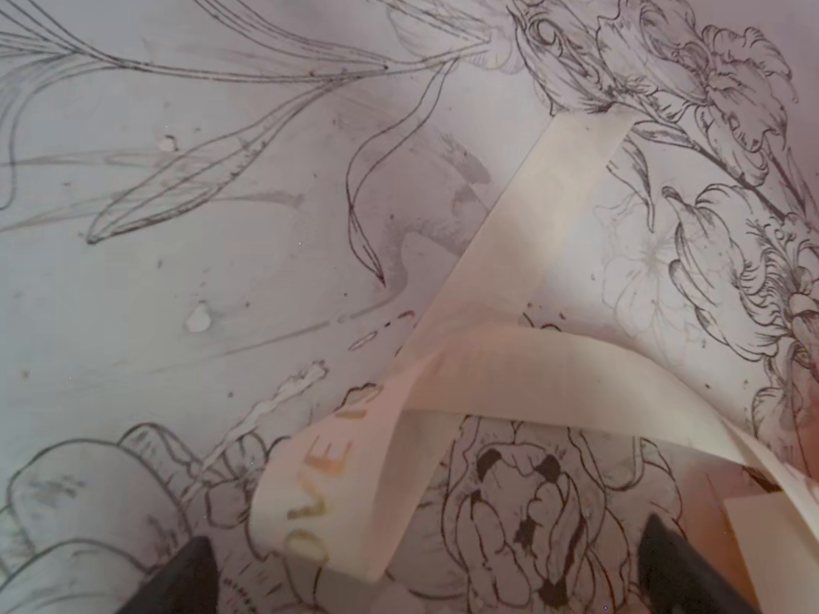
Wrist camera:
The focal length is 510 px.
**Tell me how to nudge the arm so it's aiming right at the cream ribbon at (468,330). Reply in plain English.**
For a straight-on approach to the cream ribbon at (468,330), shift the end effector 0.012 m to the right and 0.007 m up.

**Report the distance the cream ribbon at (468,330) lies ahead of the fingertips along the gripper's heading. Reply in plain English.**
Along the tool axis, the cream ribbon at (468,330) sits beyond the tool tip by 0.063 m.

